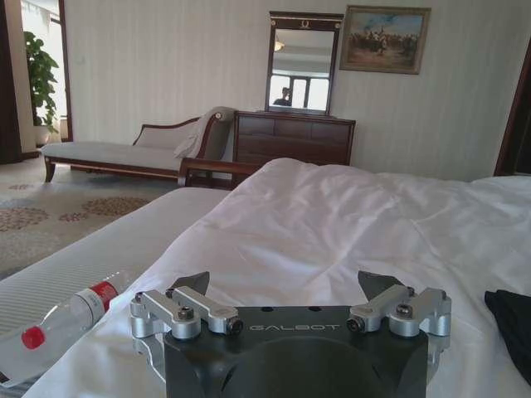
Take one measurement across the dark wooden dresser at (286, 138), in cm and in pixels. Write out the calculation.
Real size: about 113.3 cm
Edge pixels: (235, 138), (353, 138)
Apparent size = 353 - 235 = 118 px
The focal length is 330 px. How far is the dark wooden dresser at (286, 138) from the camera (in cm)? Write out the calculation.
Distance from the camera = focal length * real size / apparent size = 330 * 113.3 / 118 = 316.9 cm
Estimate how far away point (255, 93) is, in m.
3.552
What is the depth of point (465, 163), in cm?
344.8
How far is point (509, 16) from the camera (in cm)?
308.5
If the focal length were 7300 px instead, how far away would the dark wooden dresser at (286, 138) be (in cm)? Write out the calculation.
Distance from the camera = focal length * real size / apparent size = 7300 * 113.3 / 118 = 7009.2 cm
